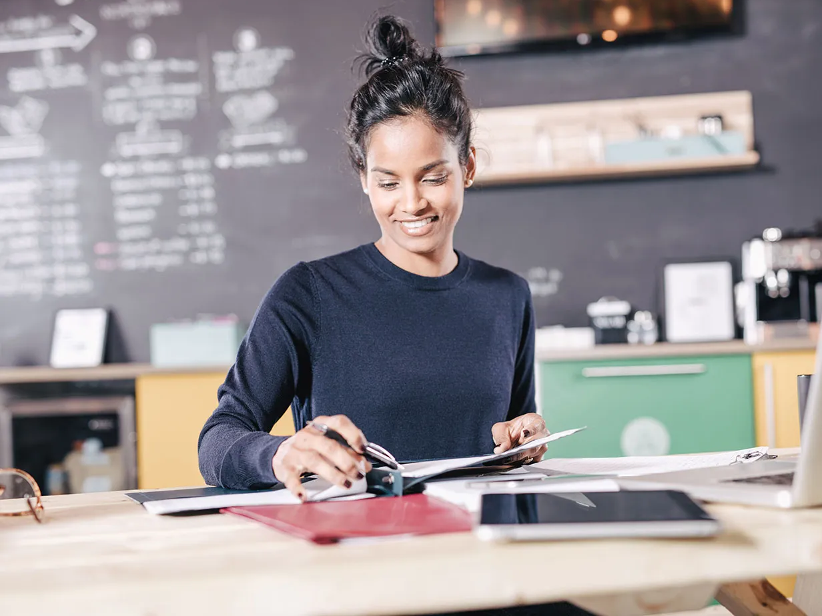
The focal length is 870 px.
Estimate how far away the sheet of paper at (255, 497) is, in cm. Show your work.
Opposite edges: (143, 506), (366, 486)
True size: about 23.4 cm
Apparent size = sqrt((366 - 143)^2 + (506 - 486)^2) = 224 px
Depth = focal length * true size / apparent size = 870 * 23.4 / 224 = 90.9 cm
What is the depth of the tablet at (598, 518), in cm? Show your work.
Opposite edges: (478, 523), (716, 520)
True size: about 17.6 cm
Apparent size = sqrt((716 - 478)^2 + (523 - 520)^2) = 238 px
Depth = focal length * true size / apparent size = 870 * 17.6 / 238 = 64.3 cm
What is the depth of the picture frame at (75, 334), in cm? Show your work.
Opposite edges: (78, 309), (78, 367)
True size: about 24.4 cm
Apparent size = 367 - 309 = 58 px
Depth = focal length * true size / apparent size = 870 * 24.4 / 58 = 366.0 cm
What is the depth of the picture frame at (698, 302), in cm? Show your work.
Opposite edges: (698, 262), (698, 342)
True size: about 31.5 cm
Apparent size = 342 - 262 = 80 px
Depth = focal length * true size / apparent size = 870 * 31.5 / 80 = 342.6 cm
